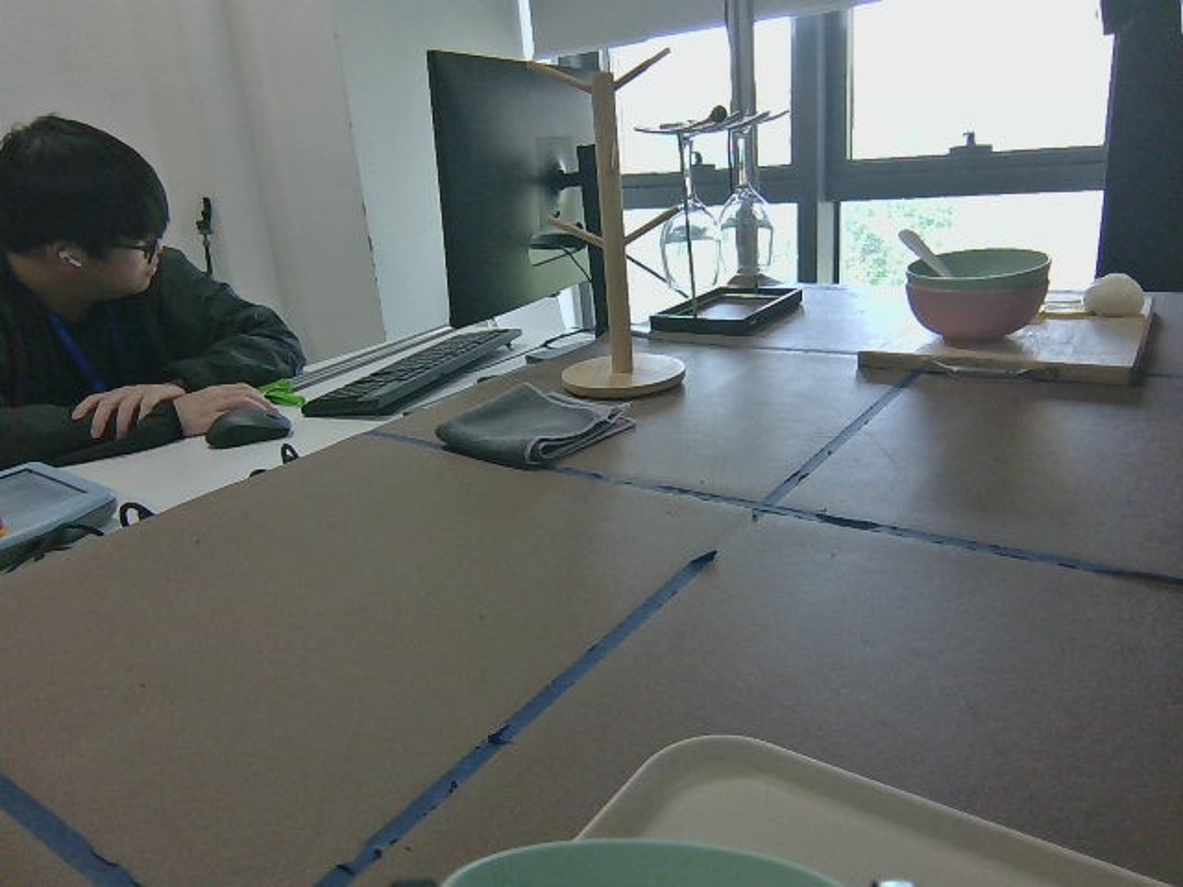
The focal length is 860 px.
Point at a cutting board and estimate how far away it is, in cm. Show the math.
Location: (1095, 350)
Opposite edges: (870, 367), (1146, 339)
Apparent span = √((1146 - 870)² + (367 - 339)²) = 277 px
Physical span ≈ 25.3 cm
Depth = focal length × physical span / apparent span = 860 × 25.3 / 277 = 78.5 cm
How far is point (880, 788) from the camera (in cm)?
30.5
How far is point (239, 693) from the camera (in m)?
0.41
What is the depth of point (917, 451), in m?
0.63
